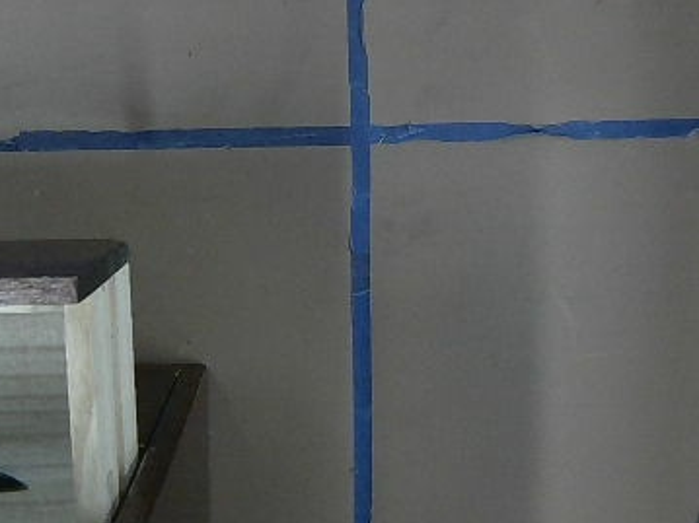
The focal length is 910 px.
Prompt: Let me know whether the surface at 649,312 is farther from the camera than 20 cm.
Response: Yes

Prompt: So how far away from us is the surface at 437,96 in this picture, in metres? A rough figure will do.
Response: 0.46 m

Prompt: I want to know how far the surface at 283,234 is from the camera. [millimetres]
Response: 475 mm

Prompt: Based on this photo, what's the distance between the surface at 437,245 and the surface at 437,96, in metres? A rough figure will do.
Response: 0.08 m

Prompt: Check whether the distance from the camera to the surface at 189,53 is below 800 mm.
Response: Yes

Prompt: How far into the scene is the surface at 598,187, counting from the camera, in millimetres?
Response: 478 mm

